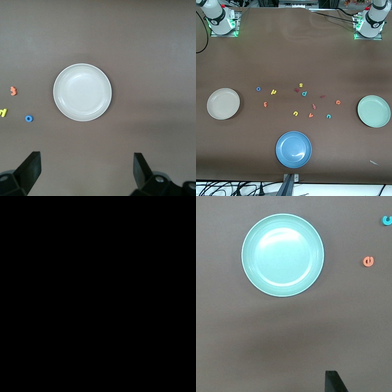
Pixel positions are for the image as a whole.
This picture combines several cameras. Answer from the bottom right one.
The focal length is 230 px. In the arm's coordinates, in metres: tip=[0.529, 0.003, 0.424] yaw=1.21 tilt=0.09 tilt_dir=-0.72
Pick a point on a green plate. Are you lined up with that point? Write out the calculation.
Green plate: pixel (282, 255)
Where the gripper would land: (273, 284)
Offset right in the image ≈ 0.023 m
Offset up in the image ≈ 0.073 m
Image right, in the arm's axes = (cos(yaw), sin(yaw)) = (cos(1.21), sin(1.21)) = (0.353, 0.936)
Image up, in the arm's axes = (-sin(yaw), cos(yaw)) = (-0.936, 0.353)
Move = offset right × image right + offset up × image up = 0.023 × (0.353, 0.936) + 0.073 × (-0.936, 0.353) = (-0.060, 0.047) m
Target = tip + move = (0.529, 0.003) + (-0.060, 0.047) = (0.469, 0.050) m
Distance to move = √((-0.060)² + 0.047²) = 0.076 m
Lined up (within 0.02 m)? 0.076 ≥ 0.02, so no
